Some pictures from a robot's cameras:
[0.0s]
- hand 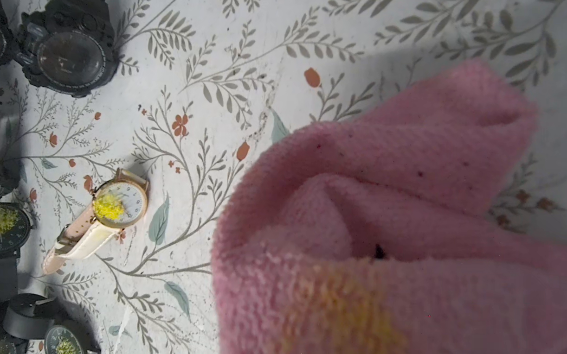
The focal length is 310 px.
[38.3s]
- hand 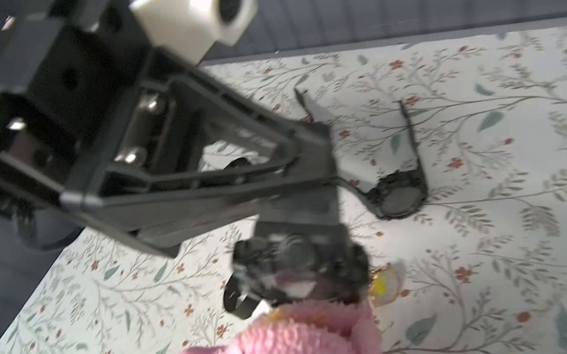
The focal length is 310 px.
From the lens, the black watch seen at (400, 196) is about 12.2 inches away.
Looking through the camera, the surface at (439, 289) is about 11.2 inches away.
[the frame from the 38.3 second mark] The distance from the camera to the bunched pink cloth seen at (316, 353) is 3.1 inches.
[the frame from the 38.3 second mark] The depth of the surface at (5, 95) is 3.5 inches.
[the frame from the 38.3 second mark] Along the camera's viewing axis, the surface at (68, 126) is 3.9 inches out.
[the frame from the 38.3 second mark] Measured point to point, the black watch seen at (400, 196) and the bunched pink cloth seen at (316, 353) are 10.0 inches apart.
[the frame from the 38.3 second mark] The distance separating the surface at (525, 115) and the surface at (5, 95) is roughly 16.7 inches.
